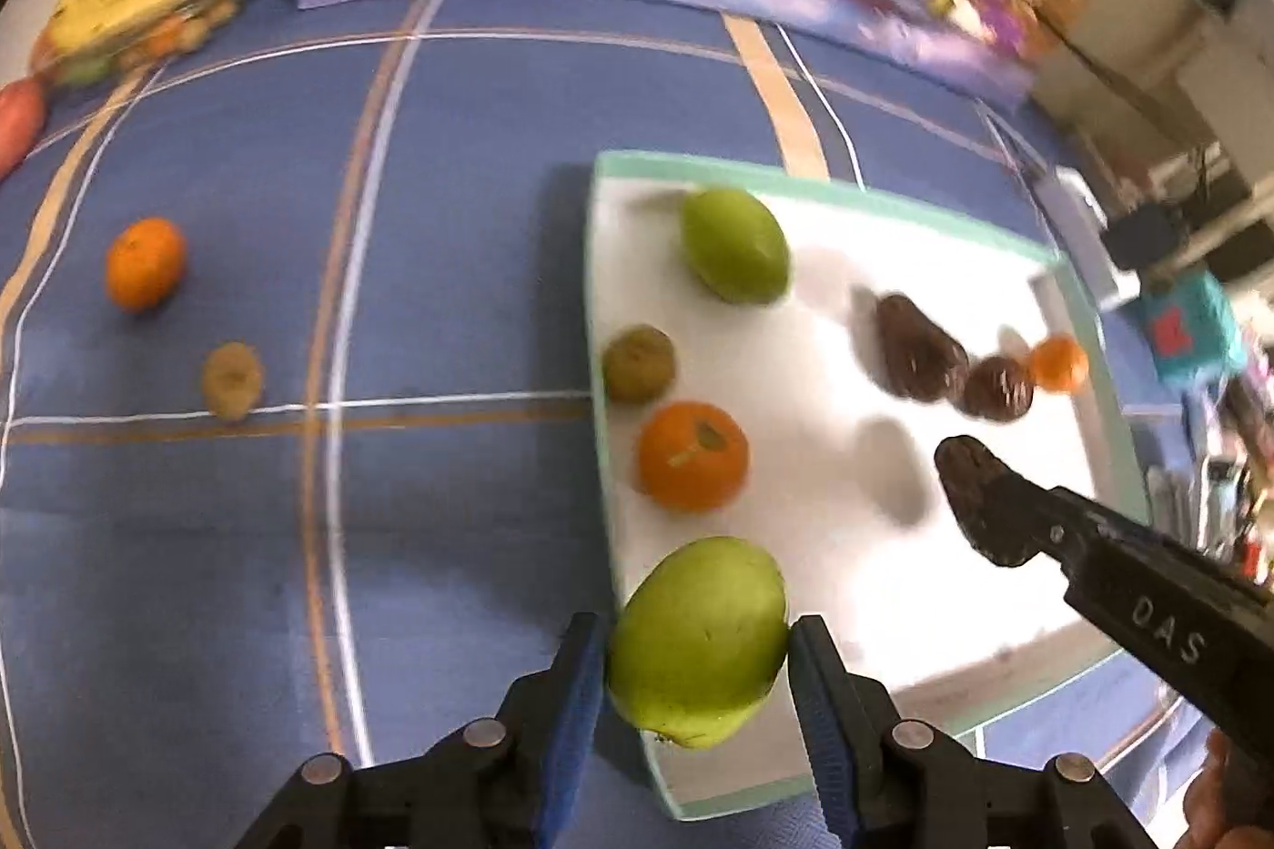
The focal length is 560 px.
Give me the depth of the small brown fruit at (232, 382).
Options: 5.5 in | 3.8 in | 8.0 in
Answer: 5.5 in
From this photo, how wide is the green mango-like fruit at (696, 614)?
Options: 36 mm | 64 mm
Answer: 36 mm
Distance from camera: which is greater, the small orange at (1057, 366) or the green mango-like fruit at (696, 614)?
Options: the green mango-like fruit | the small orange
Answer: the small orange
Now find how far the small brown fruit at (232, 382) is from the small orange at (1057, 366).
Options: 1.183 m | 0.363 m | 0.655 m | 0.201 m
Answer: 0.363 m
